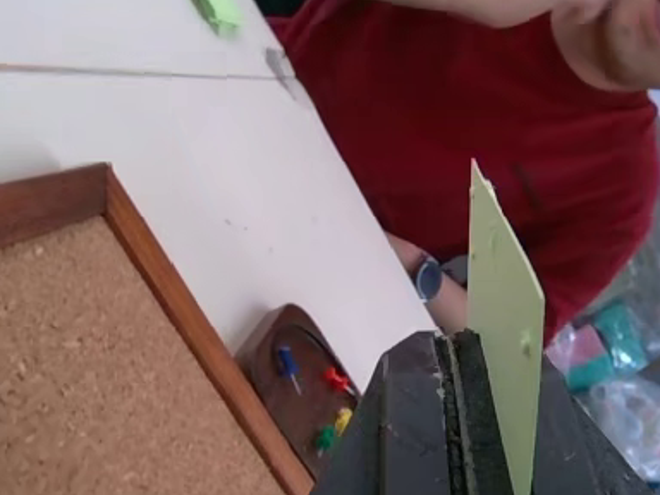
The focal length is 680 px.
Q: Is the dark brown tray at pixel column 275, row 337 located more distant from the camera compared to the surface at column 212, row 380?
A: yep
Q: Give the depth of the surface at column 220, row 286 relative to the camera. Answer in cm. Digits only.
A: 30.8
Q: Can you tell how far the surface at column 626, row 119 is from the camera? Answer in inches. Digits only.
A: 29.6
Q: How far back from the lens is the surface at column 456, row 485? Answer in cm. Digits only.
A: 6.3
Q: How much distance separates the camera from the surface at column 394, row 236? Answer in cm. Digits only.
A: 78.8
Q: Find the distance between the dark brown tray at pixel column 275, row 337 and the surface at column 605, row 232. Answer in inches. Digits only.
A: 24.1
